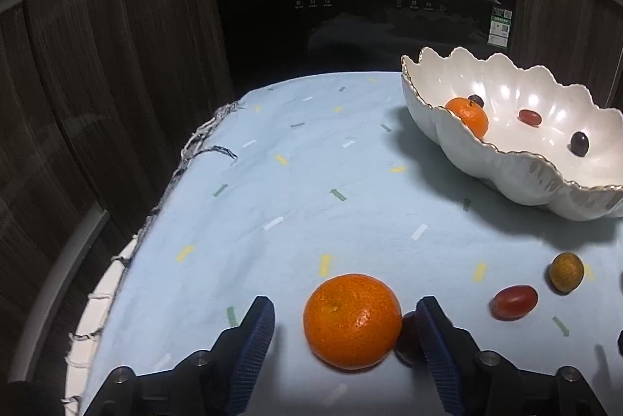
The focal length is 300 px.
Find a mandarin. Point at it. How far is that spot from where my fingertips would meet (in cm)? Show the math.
Where the fingertips would meet: pixel (343, 302), depth ≈ 13.1 cm
Mandarin: pixel (351, 316), depth ≈ 11.5 cm
Ahead = object depth - fingertip depth = 11.5 - 13.1 = -1.6 cm
Right of the fingertips ≈ 0.4 cm
Down from the fingertips ≈ 0.2 cm
Distance = √(ahead² + right² + down²) = √((-1.6)² + 0.4² + 0.2²) = 1.7 cm
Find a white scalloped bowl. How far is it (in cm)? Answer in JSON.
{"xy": [531, 164], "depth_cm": 13.9}
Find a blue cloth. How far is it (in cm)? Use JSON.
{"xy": [336, 185], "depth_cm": 22.2}
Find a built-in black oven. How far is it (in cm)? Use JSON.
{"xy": [330, 9], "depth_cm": 43.9}
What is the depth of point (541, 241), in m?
0.180
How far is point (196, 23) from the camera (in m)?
0.434
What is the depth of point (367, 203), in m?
0.209
